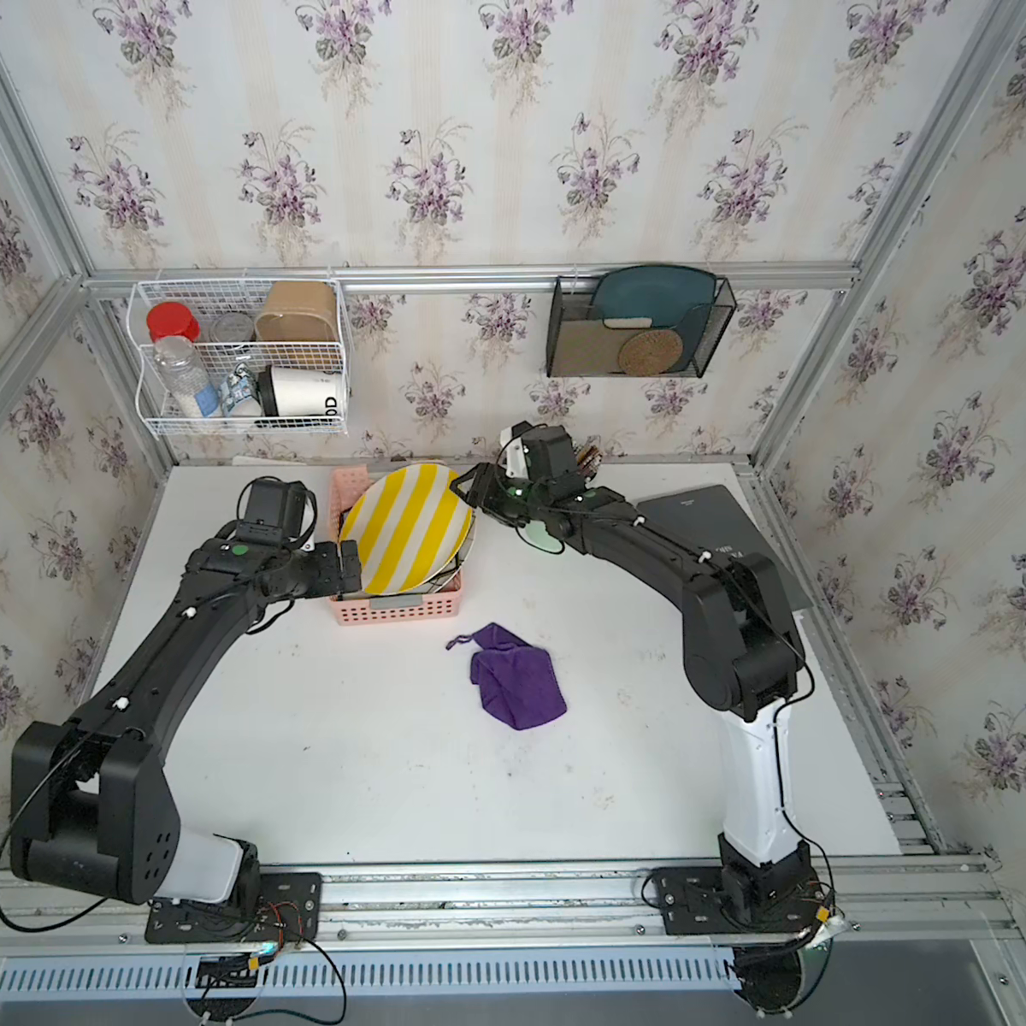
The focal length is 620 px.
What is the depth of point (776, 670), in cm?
57.2
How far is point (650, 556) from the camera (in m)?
0.638
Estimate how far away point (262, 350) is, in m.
0.945
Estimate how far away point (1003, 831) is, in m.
0.762
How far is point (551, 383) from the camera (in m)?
1.156
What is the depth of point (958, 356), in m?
0.823
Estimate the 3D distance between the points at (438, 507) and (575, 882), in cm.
56.1
